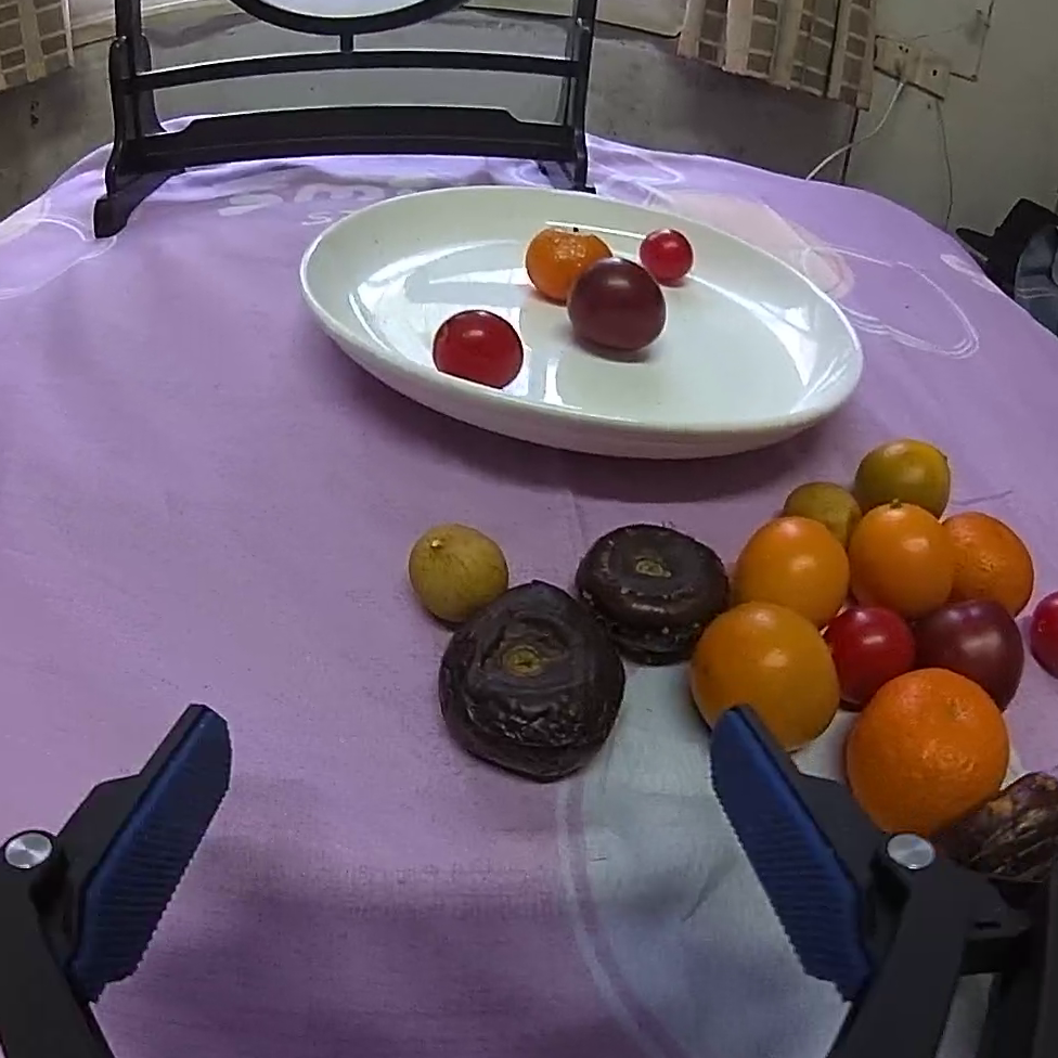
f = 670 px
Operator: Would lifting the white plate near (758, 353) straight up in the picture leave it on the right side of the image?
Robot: Yes
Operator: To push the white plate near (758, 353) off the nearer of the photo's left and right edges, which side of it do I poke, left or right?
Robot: Left
